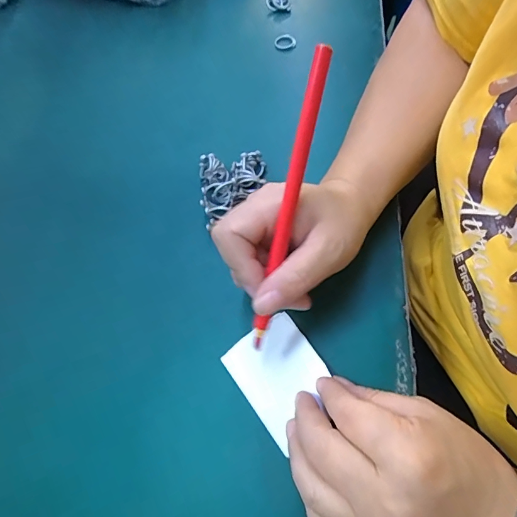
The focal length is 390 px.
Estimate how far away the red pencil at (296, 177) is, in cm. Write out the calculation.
Opposite edges: (325, 44), (256, 349)
Actual span across the view ≈ 17.1 cm
Apparent span = √((325 − 256)² + (349 − 44)²) = 313 px
Depth = focal length × actual span ÷ apparent span = 390 × 17.1 ÷ 313 = 21.3 cm
